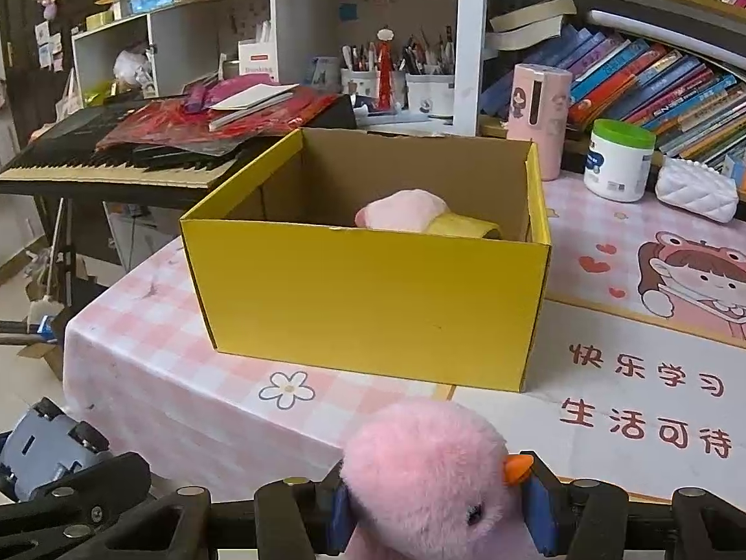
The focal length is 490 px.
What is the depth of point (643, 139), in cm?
57.1
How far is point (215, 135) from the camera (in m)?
0.631
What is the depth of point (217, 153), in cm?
58.6
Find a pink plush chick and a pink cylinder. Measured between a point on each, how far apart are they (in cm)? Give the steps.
Pink plush chick: at (432, 478), depth ≈ 10.3 cm
Pink cylinder: at (540, 98), depth ≈ 57.9 cm
Gap across the image ≈ 38.6 cm
Depth gap = 57.9 - 10.3 = 47.6 cm
Distance = √(gap across the image² + depth gap²) = √(38.6² + 47.6²) = 61.3 cm
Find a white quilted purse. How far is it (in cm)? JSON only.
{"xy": [691, 186], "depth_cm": 58.9}
